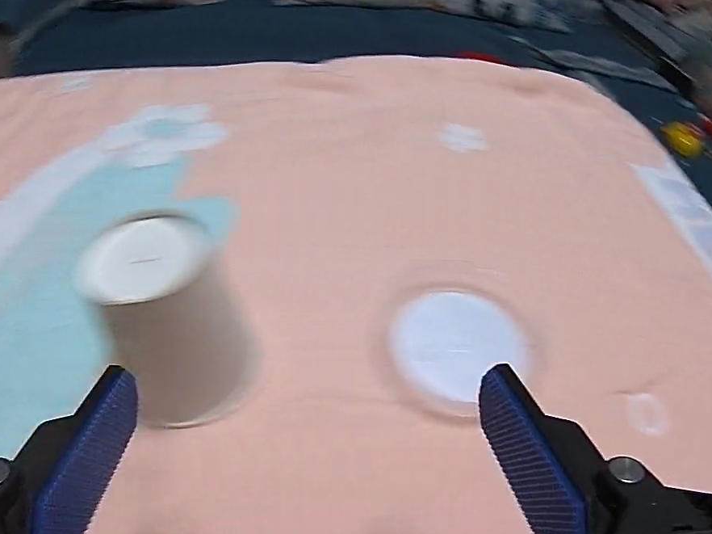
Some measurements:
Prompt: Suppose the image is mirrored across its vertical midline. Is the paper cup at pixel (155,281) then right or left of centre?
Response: right

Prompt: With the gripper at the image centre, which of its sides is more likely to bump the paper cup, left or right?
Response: left

